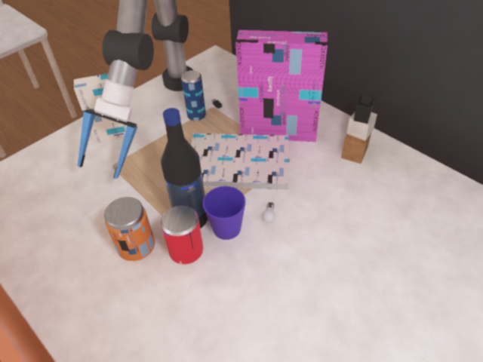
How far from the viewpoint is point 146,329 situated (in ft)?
2.752

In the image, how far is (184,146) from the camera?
0.836 m

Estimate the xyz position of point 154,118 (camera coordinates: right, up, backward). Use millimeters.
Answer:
(-244, 174, -1257)

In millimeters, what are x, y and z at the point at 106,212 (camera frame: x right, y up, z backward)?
(-263, -61, -875)

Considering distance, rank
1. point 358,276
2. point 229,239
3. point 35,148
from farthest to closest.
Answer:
point 35,148, point 229,239, point 358,276

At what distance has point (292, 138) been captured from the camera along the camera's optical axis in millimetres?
1167

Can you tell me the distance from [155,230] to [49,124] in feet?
4.900

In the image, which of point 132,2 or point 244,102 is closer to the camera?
point 132,2

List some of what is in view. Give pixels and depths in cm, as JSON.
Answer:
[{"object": "box", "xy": [280, 82], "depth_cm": 104.5}, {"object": "block", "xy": [355, 148], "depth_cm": 108.3}]

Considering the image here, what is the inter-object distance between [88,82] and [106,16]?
2.132 meters

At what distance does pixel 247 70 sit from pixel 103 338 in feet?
2.099

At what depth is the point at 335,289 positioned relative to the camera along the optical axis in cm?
88.1

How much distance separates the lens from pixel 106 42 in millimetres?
907

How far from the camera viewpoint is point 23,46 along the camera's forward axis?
73.89 inches

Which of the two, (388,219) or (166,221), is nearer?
(166,221)

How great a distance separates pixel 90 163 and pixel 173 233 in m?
0.417

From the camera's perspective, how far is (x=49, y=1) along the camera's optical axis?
3.132 m

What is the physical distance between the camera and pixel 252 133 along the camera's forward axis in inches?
46.15
